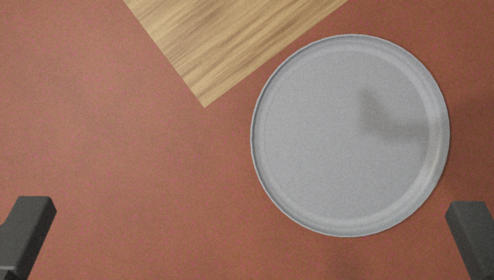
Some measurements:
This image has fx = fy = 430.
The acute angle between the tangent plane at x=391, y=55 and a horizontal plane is 26°.
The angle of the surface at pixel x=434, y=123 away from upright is 67°.
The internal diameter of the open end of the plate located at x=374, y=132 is 21.3 centimeters.
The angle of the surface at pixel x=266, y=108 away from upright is 70°.
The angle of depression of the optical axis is 84°.
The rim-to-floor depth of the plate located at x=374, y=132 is 1.3 centimeters.
